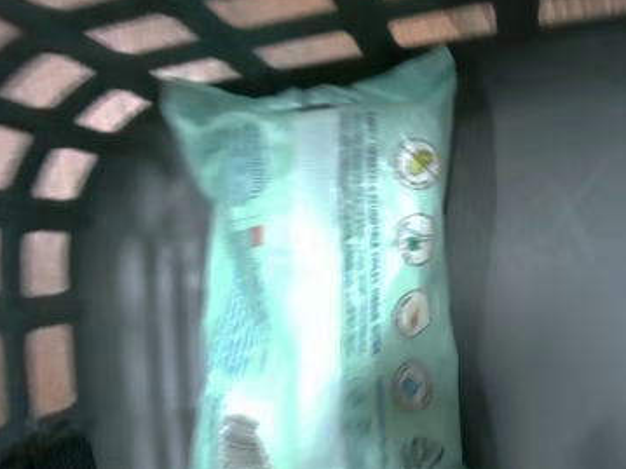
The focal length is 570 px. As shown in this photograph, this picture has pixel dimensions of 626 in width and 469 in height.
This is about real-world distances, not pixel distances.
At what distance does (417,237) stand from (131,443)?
0.121 m

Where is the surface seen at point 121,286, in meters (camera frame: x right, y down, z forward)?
(-0.062, 0.017, 0.195)

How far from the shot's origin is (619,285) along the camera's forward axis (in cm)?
14.1

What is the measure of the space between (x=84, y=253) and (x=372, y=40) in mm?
113

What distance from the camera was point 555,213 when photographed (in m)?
0.149

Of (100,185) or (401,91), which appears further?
(100,185)

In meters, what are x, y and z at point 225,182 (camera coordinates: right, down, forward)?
(-0.023, -0.014, 0.160)

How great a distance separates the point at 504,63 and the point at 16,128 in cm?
13.1

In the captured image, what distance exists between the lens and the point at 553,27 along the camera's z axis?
13.8 centimetres

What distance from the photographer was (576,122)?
5.81 inches

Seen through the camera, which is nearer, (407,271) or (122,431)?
(407,271)

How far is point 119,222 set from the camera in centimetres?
19.6

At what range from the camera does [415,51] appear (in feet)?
0.491

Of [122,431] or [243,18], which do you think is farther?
[122,431]

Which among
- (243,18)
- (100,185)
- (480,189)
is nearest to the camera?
(243,18)

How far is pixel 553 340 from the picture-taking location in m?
0.147

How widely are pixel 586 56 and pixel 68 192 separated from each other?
6.13 inches

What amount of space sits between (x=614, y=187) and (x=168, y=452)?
0.158 meters

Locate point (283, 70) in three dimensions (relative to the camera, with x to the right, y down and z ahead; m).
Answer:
(-0.007, -0.044, 0.157)

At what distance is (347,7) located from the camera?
5.15 inches

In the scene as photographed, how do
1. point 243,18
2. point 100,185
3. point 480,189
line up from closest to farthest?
1. point 243,18
2. point 480,189
3. point 100,185

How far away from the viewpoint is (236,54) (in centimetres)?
15.1

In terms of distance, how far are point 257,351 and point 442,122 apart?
76 millimetres
